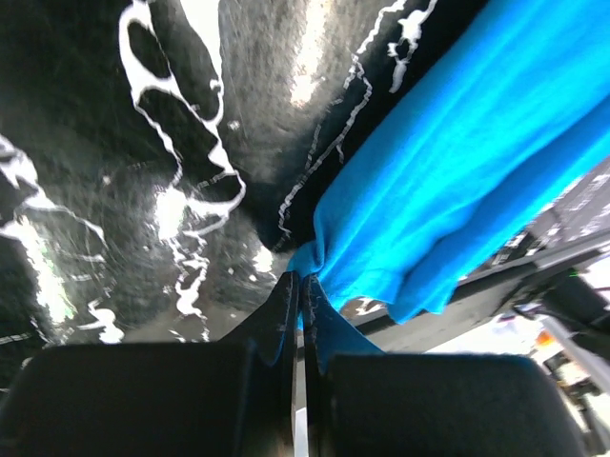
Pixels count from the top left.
Question: How far off is the blue cloth seen at [457, 162] from whoever took this picture? In m, please. Digits only.
Answer: 0.170

Question: Which of the surface at [573, 82] and the surface at [461, 224] is at the greater distance from the camera?
Answer: surface at [461, 224]

Question: how far away is the surface at [50, 370] from the camera in this shot
In m, please. Digits only.
Answer: 0.032

Question: Estimate the camera's range to the surface at [82, 413]. In m, please. Digits only.
Answer: 0.030

Question: is the surface at [79, 307] closer than 0.06 m to the camera
True or false?
Answer: false

Question: Estimate the distance between the camera and the surface at [477, 139]. In m, please. Digits only.
Answer: 0.164

